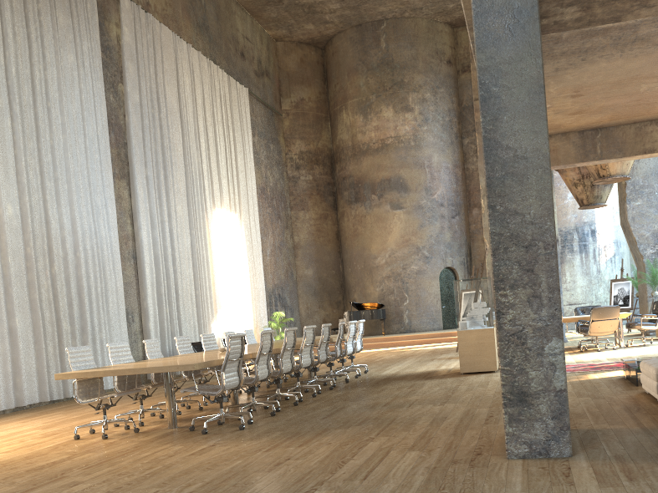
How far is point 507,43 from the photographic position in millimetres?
5214

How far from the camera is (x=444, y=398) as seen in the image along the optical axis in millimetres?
8752

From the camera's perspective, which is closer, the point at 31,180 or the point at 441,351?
the point at 31,180

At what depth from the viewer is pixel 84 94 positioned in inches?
601

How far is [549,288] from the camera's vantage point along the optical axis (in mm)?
5010

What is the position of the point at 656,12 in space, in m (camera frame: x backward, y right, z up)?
(-5.97, 2.57, 1.81)

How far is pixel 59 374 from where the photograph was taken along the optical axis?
7678 millimetres

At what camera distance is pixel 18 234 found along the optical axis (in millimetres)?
12650

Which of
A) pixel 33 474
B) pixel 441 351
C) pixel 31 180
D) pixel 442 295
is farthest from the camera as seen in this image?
pixel 442 295

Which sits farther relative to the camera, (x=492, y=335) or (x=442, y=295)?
(x=442, y=295)

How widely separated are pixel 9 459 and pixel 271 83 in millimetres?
22119

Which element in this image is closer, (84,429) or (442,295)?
(84,429)

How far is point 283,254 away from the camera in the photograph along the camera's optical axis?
26715mm

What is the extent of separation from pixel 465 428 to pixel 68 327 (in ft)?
30.7

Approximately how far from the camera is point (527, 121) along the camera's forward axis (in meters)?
5.14

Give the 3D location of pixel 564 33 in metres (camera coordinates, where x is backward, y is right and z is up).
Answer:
(-7.97, 2.47, 2.20)

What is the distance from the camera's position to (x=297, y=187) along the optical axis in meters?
28.3

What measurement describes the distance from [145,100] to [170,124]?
1261 mm

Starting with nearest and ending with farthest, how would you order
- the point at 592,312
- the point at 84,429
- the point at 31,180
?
1. the point at 84,429
2. the point at 31,180
3. the point at 592,312

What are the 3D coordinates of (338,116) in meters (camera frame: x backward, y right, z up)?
(-28.53, 0.36, 4.82)

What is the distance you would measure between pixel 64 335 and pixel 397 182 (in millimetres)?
15807

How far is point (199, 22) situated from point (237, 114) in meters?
2.86

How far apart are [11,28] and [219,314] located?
9165 mm
